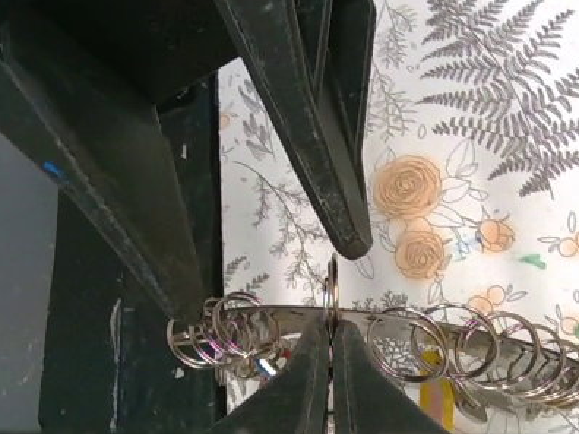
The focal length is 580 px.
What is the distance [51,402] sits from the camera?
1.141 ft

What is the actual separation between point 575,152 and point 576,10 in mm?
92

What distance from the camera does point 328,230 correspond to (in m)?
0.13

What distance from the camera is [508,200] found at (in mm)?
290

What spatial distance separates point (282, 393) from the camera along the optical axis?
9.3cm

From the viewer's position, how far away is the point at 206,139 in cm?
39.4

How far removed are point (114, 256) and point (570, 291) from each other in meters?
0.27

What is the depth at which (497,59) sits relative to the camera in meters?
0.33

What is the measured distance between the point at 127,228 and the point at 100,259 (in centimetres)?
25.7

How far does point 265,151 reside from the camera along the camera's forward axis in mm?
365

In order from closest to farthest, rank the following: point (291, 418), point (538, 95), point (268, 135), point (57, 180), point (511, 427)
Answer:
point (291, 418) < point (57, 180) < point (511, 427) < point (538, 95) < point (268, 135)

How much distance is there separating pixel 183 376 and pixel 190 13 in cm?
21.6

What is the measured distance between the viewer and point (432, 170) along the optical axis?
1.032 feet

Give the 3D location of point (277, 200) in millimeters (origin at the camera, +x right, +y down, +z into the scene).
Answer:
(-7, -9, 346)

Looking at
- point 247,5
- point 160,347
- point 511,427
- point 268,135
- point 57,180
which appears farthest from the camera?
point 268,135

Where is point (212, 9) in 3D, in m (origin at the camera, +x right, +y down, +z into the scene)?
(-0.021, -0.057, 0.165)

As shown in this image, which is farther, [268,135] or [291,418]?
[268,135]

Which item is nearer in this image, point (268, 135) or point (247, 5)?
point (247, 5)

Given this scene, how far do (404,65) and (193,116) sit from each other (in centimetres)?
14.8

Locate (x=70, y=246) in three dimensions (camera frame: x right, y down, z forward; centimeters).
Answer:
(-14.5, 2.0, 39.5)

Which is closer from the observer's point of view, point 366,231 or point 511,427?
point 366,231

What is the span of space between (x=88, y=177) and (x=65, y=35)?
0.04 m

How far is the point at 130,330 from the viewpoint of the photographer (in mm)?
347
